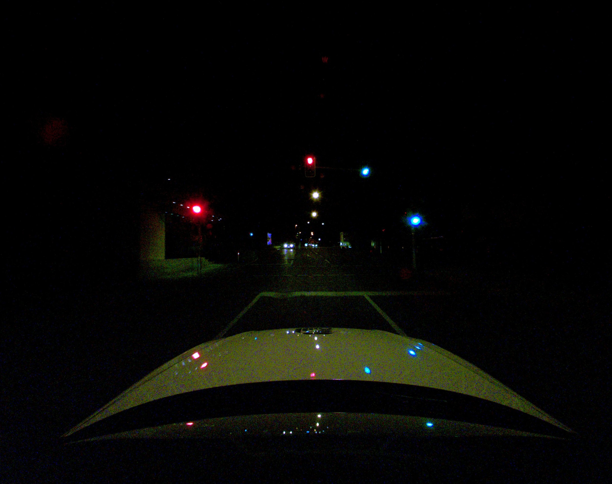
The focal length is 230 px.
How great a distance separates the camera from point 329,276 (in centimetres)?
1001

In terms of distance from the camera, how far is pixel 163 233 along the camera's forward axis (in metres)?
10.4

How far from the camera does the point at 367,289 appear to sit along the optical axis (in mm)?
7099

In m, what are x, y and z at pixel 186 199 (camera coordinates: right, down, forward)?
(-6.69, -2.21, 12.38)

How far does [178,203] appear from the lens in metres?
10.0

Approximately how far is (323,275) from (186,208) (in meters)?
7.38

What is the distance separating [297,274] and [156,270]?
6.11 metres

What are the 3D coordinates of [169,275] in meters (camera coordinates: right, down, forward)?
(-6.19, 1.50, 10.08)

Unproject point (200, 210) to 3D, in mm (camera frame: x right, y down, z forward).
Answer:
(-5215, -1403, 10879)

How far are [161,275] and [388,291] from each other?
30.8 ft

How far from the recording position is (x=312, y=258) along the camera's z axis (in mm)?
19974

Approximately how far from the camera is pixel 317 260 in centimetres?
1911

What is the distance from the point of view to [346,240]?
3474cm

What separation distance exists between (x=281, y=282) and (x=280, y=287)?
3.39ft

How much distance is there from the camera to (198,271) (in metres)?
10.6

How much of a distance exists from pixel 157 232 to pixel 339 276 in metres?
8.15

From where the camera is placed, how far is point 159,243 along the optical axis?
10.2m
